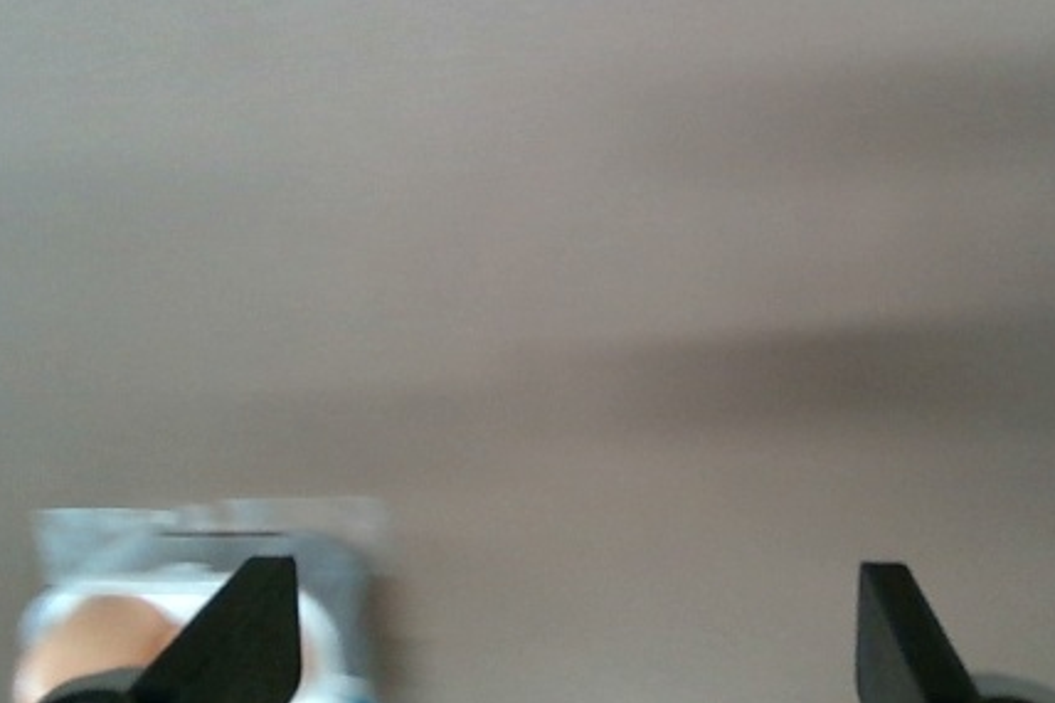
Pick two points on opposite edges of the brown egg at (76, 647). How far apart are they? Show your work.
True size ≈ 4.7 cm
Endpoints: (15, 671), (162, 614)
Size in the image = √((162 − 15)² + (671 − 614)²) = 158 px
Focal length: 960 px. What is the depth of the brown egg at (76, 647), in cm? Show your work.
Distance = focal length × true size ÷ size in the image = 960 × 4.7 ÷ 158 = 28.6 cm
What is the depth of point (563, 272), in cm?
29.4
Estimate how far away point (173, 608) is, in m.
0.305
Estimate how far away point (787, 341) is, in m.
0.291
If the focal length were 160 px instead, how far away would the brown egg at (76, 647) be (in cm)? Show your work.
Distance = focal length × true size ÷ size in the image = 160 × 4.7 ÷ 158 = 4.8 cm
